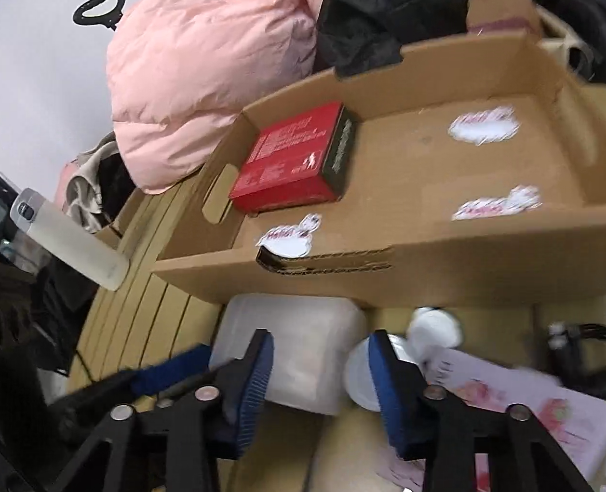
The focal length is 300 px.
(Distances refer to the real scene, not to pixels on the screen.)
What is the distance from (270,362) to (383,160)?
184 millimetres

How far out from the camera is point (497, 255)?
3.88 inches

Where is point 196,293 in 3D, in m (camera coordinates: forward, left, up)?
(0.230, 0.087, -0.038)

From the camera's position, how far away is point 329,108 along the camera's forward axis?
0.834 feet

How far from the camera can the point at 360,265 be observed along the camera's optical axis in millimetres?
133

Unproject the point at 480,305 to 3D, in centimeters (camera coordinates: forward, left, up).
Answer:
(13.6, -9.5, -3.1)

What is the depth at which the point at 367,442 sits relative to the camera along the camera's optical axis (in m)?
0.128

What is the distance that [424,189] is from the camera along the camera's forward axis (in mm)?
194

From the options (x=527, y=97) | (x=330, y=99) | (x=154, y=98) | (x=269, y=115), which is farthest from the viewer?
(x=154, y=98)

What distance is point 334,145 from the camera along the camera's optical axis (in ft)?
0.754

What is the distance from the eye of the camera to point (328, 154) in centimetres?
22.1

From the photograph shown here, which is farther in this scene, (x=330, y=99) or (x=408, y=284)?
(x=330, y=99)

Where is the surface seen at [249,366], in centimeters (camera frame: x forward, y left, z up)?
(9.3, 1.8, -4.1)

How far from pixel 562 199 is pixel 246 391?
0.200 m

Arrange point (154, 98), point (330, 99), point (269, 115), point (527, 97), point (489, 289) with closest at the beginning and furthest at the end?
point (489, 289) → point (527, 97) → point (330, 99) → point (269, 115) → point (154, 98)

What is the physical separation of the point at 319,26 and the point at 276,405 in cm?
39.9

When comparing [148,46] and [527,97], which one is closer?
[527,97]

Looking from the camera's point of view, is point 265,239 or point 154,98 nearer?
point 265,239

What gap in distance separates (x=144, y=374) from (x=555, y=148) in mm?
315

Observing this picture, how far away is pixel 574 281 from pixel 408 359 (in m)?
0.094

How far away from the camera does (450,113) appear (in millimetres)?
221

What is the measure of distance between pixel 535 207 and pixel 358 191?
0.132m

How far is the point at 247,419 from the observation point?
0.248 ft
